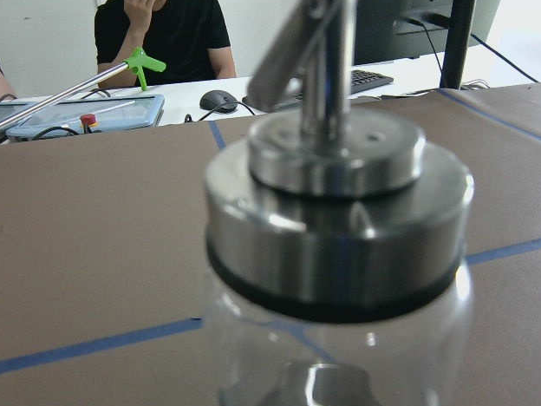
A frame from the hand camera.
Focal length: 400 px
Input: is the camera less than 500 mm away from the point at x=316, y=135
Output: yes
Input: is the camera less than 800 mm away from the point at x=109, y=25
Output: no
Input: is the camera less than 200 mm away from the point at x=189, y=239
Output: no
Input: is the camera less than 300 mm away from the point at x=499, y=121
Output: no
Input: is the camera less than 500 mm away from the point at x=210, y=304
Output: yes
